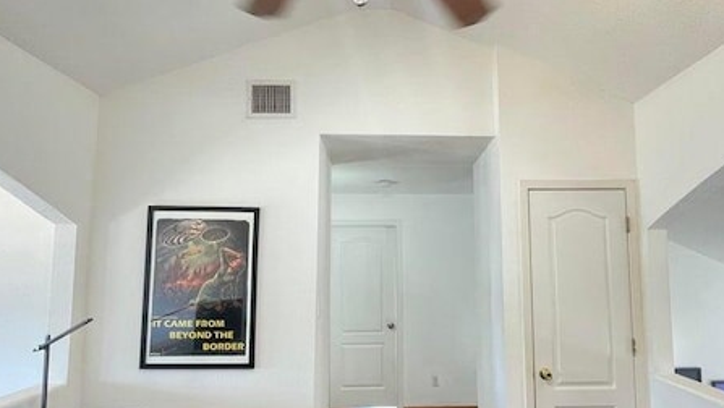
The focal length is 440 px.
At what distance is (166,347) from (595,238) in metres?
2.58

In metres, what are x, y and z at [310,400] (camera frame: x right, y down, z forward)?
(-0.30, 1.15, 2.54)

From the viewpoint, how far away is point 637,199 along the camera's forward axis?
2537 millimetres

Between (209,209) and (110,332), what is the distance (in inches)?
35.3

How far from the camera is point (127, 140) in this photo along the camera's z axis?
2.81 metres

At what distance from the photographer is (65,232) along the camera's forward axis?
262 cm

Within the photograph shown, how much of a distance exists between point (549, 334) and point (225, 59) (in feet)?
8.38

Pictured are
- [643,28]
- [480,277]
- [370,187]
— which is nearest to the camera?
[643,28]

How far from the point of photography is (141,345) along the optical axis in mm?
2609

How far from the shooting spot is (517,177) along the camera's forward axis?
103 inches

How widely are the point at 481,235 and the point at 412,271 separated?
1.88m

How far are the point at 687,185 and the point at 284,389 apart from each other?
96.3 inches

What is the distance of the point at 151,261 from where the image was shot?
268cm

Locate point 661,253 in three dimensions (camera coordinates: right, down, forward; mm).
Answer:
(1757, 288, 2456)

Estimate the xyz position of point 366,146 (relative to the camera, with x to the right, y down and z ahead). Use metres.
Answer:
(0.04, -0.38, 3.03)

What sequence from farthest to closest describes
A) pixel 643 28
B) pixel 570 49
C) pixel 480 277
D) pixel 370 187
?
pixel 370 187 → pixel 480 277 → pixel 570 49 → pixel 643 28

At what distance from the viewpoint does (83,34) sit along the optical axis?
234cm

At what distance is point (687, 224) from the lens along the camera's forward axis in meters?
3.32

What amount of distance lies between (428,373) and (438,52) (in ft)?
11.2

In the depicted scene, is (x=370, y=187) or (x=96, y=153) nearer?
(x=96, y=153)

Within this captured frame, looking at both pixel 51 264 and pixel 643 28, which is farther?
pixel 51 264

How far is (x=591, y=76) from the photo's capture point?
264 cm

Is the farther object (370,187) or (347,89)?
(370,187)
